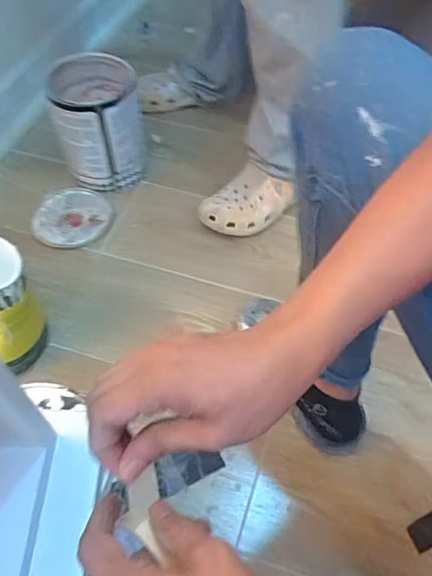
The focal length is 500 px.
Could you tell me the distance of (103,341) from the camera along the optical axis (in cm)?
82.2

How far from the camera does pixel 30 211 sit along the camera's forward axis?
999mm

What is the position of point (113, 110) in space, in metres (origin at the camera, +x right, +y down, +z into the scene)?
(-0.175, -0.304, 0.887)

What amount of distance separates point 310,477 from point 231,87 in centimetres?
84.3

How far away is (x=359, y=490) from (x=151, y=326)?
0.412 meters

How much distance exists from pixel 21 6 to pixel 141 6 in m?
0.308

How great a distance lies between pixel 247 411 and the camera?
29.2 centimetres

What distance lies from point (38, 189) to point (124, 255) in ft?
0.845

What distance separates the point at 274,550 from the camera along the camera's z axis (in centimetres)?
63.3

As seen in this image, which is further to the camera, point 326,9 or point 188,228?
point 188,228

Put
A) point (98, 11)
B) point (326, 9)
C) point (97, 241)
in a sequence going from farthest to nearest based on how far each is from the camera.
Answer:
point (98, 11)
point (97, 241)
point (326, 9)

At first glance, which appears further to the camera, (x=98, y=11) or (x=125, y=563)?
(x=98, y=11)

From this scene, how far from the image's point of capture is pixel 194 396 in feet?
0.932

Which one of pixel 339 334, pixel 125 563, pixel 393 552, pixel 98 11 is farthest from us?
pixel 98 11

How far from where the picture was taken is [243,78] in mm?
1119

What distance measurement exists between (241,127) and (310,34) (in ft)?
1.310

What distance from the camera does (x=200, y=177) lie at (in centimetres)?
107.6

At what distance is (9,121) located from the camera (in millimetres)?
1221

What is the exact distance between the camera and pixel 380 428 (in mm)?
733

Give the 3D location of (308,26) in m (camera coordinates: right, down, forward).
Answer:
(0.139, -0.390, 0.763)

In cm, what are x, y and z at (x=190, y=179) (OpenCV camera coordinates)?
(-5.2, -22.7, 107.2)

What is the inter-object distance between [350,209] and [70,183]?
754 millimetres

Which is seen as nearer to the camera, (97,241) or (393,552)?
(393,552)
